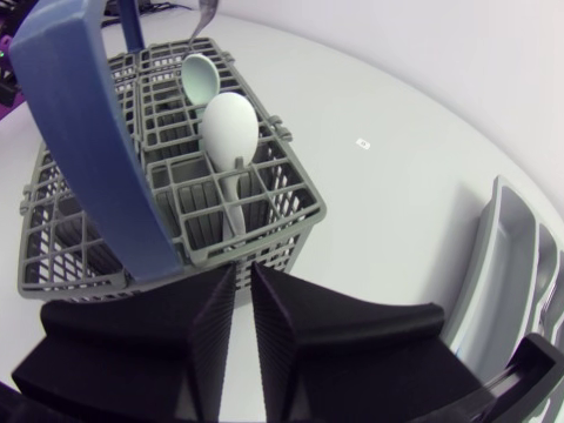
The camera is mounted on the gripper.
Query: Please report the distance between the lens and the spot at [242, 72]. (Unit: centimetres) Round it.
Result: ~40 centimetres.
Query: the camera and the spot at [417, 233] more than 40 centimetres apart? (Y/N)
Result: N.
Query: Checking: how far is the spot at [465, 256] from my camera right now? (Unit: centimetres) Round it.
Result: ~25 centimetres.
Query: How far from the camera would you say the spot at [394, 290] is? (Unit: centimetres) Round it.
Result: ~22 centimetres.
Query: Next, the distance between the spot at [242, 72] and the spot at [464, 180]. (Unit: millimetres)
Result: ~388 millimetres.
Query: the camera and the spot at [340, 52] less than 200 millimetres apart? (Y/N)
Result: N.
